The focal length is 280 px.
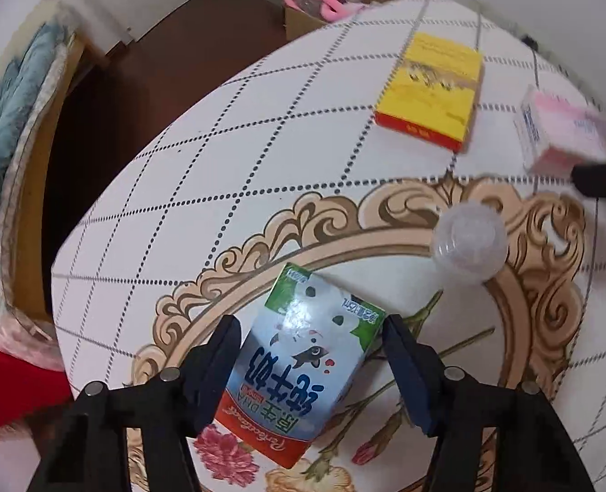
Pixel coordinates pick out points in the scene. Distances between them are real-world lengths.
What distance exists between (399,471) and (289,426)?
7.7 centimetres

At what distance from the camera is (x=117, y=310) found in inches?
7.36

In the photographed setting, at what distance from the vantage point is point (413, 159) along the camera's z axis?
151mm

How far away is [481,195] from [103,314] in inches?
11.64

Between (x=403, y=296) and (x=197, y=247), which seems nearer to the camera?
(x=403, y=296)

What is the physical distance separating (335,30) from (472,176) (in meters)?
0.185

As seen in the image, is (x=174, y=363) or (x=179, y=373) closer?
(x=179, y=373)

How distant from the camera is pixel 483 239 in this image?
117 mm

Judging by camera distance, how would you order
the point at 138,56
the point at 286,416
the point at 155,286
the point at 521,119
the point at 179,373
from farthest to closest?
the point at 138,56, the point at 155,286, the point at 521,119, the point at 286,416, the point at 179,373

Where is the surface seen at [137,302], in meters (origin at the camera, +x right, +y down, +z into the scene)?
(-0.127, 0.043, 0.182)

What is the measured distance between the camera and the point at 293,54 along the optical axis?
20.2cm

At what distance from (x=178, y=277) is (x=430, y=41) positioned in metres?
0.258

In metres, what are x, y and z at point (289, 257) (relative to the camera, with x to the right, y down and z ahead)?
(-0.007, 0.007, 0.157)

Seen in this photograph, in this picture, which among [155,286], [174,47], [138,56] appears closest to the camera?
[155,286]

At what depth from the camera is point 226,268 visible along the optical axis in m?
0.167

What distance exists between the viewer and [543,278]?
11.3cm

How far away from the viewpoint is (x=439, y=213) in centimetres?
13.9

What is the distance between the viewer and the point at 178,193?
0.194 meters

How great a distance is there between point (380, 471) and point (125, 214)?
0.268 m

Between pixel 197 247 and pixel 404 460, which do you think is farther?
pixel 197 247

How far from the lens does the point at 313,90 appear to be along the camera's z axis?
184 millimetres

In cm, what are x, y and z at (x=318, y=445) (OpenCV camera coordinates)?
(0.8, 11.1, 12.6)

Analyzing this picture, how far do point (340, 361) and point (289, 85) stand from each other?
0.194m
